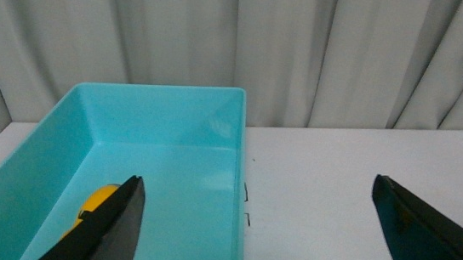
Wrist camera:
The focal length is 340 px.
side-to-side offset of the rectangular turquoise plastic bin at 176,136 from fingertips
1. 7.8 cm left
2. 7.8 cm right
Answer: 1
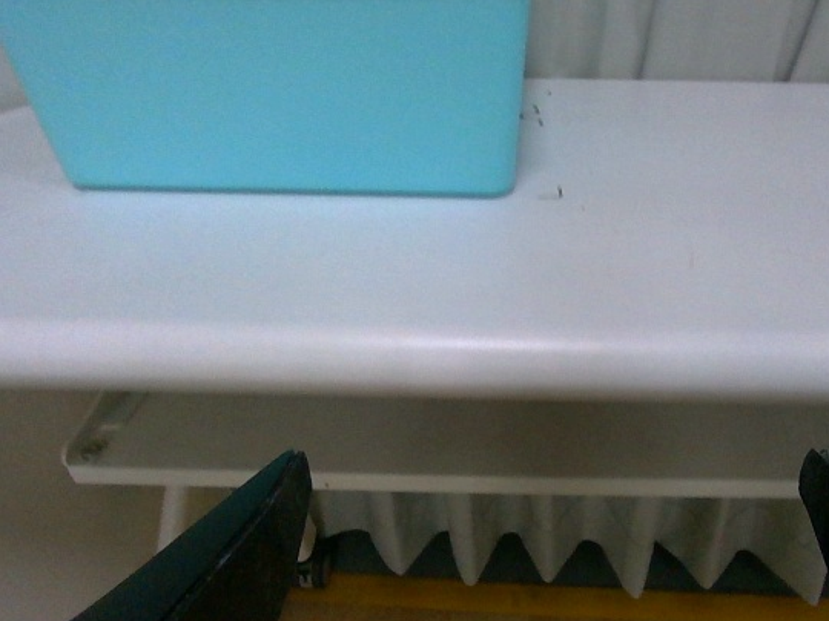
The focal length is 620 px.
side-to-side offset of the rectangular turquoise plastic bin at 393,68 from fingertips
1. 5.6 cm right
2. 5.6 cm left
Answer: 2
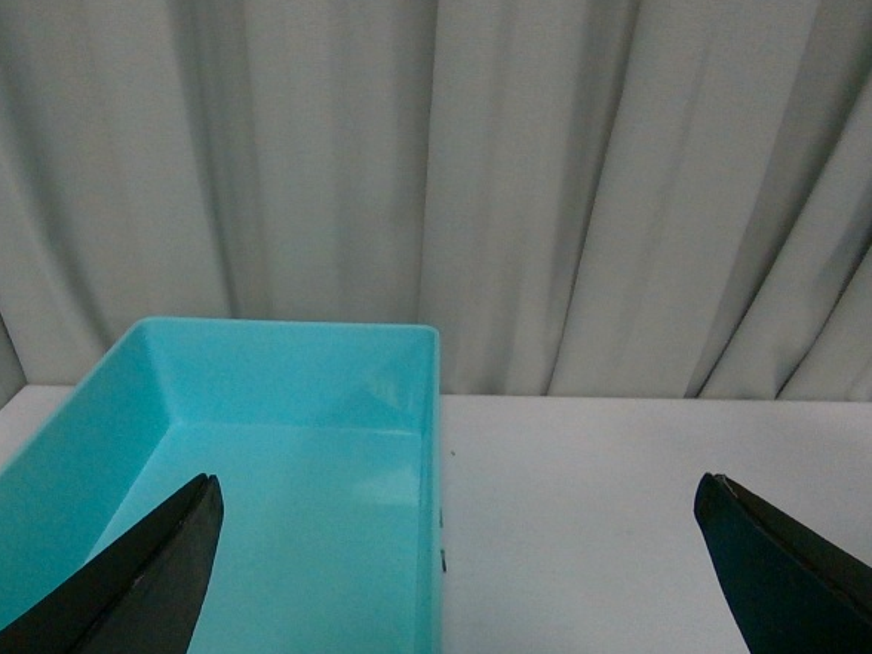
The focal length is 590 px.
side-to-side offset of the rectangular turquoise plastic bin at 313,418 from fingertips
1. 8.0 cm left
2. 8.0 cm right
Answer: 1
